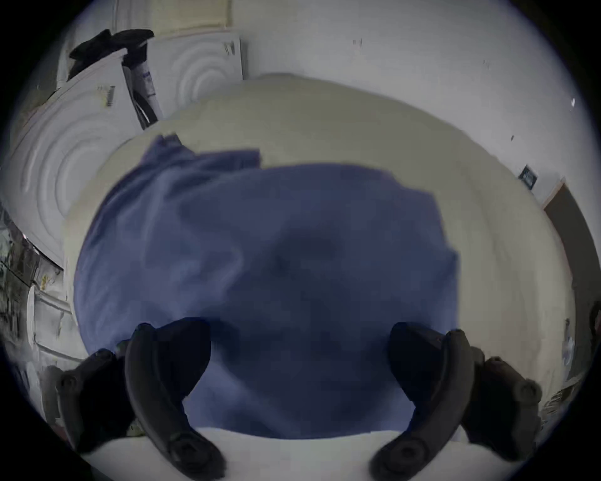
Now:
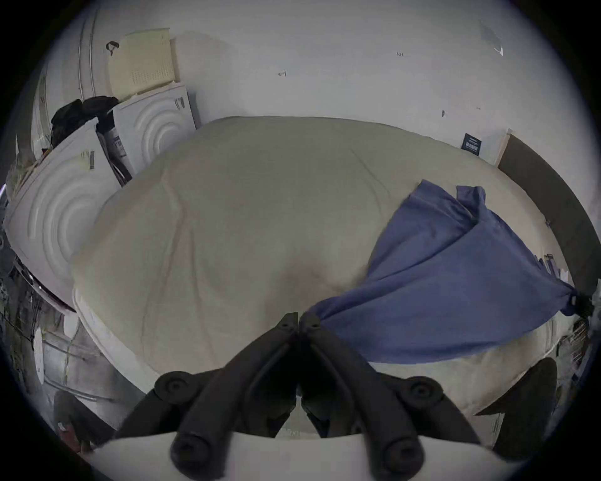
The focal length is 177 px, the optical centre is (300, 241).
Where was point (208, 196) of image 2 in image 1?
[278, 161]
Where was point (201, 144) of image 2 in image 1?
[255, 93]
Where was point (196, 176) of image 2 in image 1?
[253, 127]
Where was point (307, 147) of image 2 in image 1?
[402, 131]
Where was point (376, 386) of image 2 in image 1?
on the gripper
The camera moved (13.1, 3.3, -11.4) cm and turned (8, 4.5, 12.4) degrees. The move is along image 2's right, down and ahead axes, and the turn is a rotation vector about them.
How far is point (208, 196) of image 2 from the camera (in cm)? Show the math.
Same point in image 1: (278, 161)
Lens distortion: too large to triangulate
Depth by eye ≈ 33.4 cm
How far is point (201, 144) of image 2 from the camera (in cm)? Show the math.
Same point in image 1: (255, 93)
Lens distortion: too large to triangulate
Depth by eye ≈ 56.6 cm
